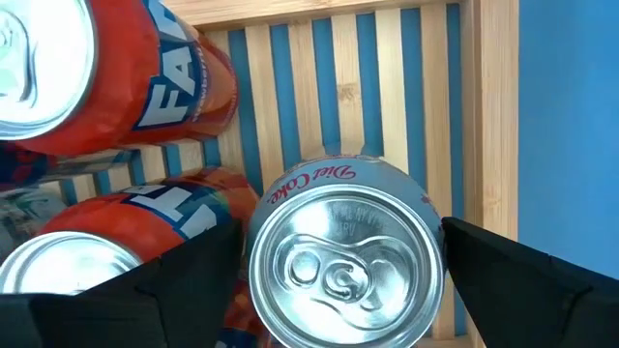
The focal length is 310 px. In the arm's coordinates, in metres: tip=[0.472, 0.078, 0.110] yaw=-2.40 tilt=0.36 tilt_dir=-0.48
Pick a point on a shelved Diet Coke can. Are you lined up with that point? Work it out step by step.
Shelved Diet Coke can: pixel (345, 263)
Going straight down, the gripper lands at: (341, 231)
Offset right in the image ≈ 0.002 m
Offset up in the image ≈ -0.006 m
Image right, in the arm's axes = (cos(yaw), sin(yaw)) = (cos(-2.40), sin(-2.40)) = (-0.737, -0.675)
Image up, in the arm's axes = (-sin(yaw), cos(yaw)) = (0.675, -0.737)
Move = offset right × image right + offset up × image up = 0.002 × (-0.737, -0.675) + (-0.006) × (0.675, -0.737) = (-0.006, 0.003) m
Goal = tip + move = (0.472, 0.078) + (-0.006, 0.003) = (0.466, 0.081) m
Distance to move = √((-0.006)² + 0.003²) = 0.007 m
Lined up (within 0.02 m)? 0.007 < 0.02, so yes
